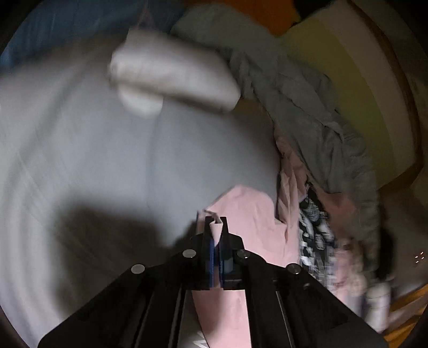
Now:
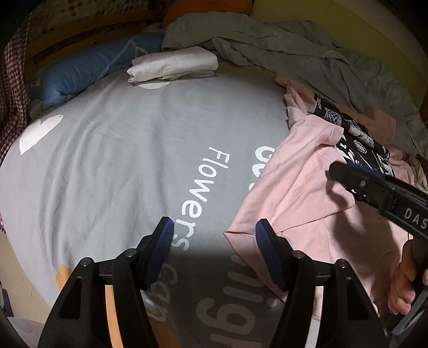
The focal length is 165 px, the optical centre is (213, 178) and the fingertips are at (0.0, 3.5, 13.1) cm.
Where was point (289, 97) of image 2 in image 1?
[286, 183]
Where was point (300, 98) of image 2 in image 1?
[296, 188]
